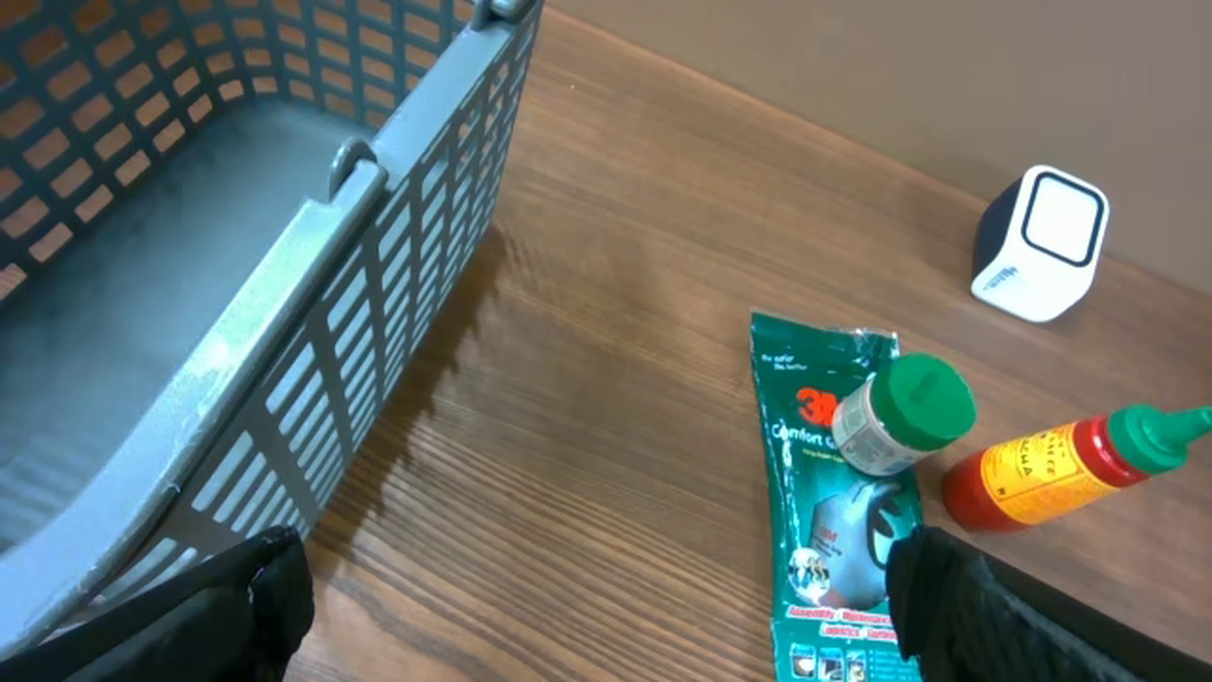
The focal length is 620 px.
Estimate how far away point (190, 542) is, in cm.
20.1
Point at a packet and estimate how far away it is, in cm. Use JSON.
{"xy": [843, 512], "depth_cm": 44.8}
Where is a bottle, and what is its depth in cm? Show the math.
Pixel: (1042, 474)
Opposite edges: (1067, 425), (1092, 499)
Apparent size = sqrt((1092 - 1067)**2 + (499 - 425)**2) = 78 px
Real size ~ 4.9 cm
Distance = focal length * real size / apparent size = 620 * 4.9 / 78 = 38.9 cm
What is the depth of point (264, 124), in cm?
50.6
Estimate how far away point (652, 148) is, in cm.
61.6
